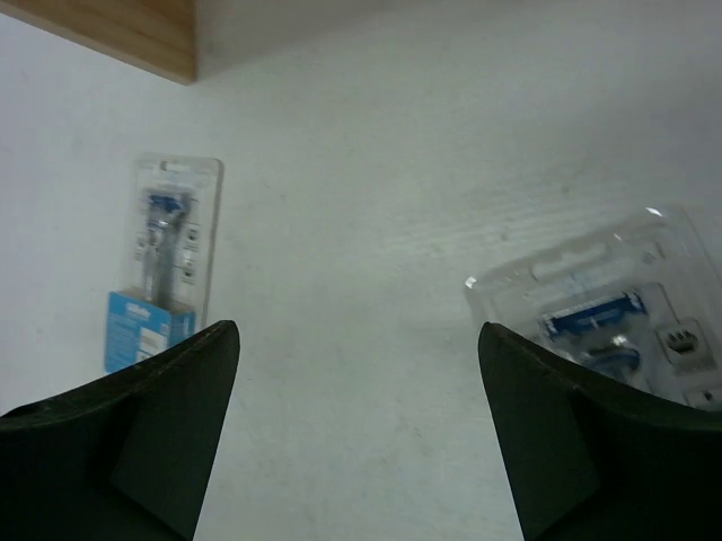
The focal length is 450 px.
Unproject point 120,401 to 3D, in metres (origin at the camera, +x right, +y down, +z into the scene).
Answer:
(-0.044, 0.024, 0.080)

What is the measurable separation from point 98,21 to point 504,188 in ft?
0.891

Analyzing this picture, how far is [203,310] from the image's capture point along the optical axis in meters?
0.341

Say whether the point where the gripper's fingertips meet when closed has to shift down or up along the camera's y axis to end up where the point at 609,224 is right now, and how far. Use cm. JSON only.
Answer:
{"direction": "up", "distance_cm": 3.9}

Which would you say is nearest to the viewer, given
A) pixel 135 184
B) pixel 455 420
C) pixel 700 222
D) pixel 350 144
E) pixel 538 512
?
pixel 538 512

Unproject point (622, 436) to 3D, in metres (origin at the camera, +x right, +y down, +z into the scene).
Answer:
(0.040, 0.025, 0.066)

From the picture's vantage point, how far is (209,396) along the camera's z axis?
0.123 m

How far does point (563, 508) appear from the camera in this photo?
8.6 cm

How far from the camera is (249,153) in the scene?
31.9 centimetres

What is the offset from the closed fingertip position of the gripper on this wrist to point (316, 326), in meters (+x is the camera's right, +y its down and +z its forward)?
(-0.025, 0.019, 0.141)

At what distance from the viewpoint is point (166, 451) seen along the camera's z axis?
97 millimetres

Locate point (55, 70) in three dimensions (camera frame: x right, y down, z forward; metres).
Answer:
(-0.310, -0.204, 0.449)

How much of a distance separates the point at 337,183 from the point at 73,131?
0.321 meters

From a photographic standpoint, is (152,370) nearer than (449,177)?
Yes

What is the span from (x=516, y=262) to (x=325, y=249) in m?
0.118

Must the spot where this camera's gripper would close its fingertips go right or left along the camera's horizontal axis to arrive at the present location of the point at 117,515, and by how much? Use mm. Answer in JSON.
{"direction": "left", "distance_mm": 40}

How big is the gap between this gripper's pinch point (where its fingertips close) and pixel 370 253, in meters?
0.124

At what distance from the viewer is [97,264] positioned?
41.7 centimetres

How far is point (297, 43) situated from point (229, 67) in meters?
0.063

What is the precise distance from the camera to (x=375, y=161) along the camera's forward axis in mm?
268

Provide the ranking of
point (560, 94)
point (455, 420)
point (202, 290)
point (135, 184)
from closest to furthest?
point (560, 94), point (455, 420), point (202, 290), point (135, 184)

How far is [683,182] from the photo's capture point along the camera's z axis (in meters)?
0.191

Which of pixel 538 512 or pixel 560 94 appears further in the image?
pixel 560 94

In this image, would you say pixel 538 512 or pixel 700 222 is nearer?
pixel 538 512

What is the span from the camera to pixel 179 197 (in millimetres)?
352

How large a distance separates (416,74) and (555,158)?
0.093 meters

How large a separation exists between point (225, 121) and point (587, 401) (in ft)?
1.046
